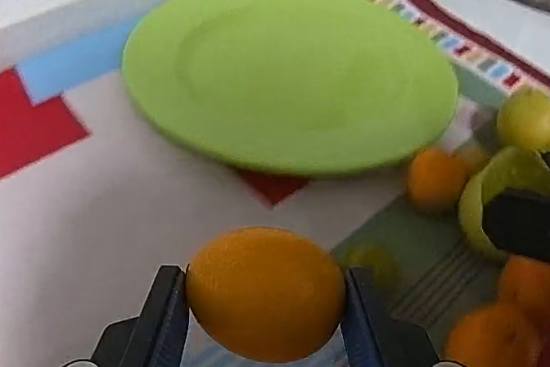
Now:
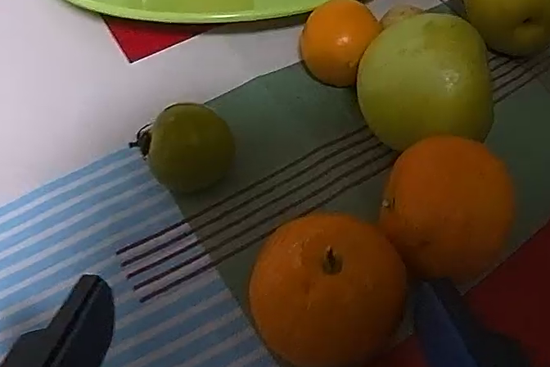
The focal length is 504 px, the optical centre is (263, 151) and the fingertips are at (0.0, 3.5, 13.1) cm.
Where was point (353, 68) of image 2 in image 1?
[456, 201]
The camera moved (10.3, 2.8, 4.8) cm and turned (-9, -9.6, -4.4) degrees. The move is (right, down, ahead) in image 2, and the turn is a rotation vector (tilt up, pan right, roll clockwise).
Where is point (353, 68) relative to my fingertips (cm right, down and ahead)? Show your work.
In image 1: (456, 201)
Lens distortion: large, but it mostly cancels out here
With the camera's turn undone = (456, 201) rotated by (9, 9.6, 4.4) degrees = (557, 142)
Parallax in x = 557 - 353 = 204 px
Pixels from centre = 557 - 263 = 294 px
Depth = (focal length * move right - pixels from centre * move ahead) / parallax = (504 * 10.3 - 294 * 4.8) / 204 = (5191.2 - 1411.2) / 204 = 3780 / 204 = 18.5 cm
Right of the camera = (x - centre x) * depth / focal length = (353 - 263) * 18.5 / 504 = 3.3 cm
Down from the camera = (y - centre y) * depth / focal length = (68 - 151) * 18.5 / 504 = -3.0 cm
Offset = (right, down, depth) - fingertips = (3.3, -3.0, 18.5) - (0.0, 3.5, 13.1) = (3.3, -6.5, 5.4) cm
Is that point where the fingertips would close? no
